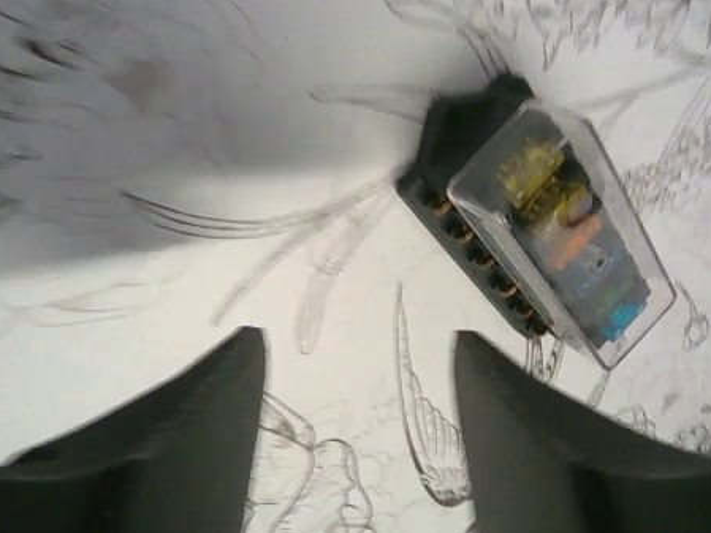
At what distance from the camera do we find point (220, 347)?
12.9 centimetres

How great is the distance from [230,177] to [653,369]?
243 millimetres

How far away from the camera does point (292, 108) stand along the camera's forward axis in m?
0.169

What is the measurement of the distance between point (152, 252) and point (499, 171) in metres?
0.098

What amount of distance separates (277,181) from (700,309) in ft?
0.781

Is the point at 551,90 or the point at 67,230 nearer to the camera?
the point at 67,230

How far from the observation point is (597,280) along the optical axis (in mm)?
206

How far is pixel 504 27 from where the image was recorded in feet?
0.616

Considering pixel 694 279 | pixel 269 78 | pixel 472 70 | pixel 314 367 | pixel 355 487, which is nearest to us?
pixel 269 78

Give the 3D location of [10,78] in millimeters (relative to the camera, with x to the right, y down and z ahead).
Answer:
(-76, -42, 137)

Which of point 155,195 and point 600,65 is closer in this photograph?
point 155,195

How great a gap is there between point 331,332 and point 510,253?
63 millimetres

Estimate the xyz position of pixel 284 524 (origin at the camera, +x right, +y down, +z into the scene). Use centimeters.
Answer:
(-2.7, 9.7, 23.3)

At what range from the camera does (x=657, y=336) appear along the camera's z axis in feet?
0.975

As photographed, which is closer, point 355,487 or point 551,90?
point 551,90

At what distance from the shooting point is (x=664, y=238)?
0.268 meters

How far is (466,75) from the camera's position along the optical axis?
18.9 cm

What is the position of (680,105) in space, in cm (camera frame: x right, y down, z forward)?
(12.7, -6.3, 23.8)

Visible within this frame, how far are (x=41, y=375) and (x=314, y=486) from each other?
0.356ft

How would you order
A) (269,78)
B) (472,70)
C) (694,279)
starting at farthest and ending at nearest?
1. (694,279)
2. (472,70)
3. (269,78)

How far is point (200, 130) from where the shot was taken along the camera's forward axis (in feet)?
0.524

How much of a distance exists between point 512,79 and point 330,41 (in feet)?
0.214

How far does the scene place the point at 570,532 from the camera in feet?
0.211
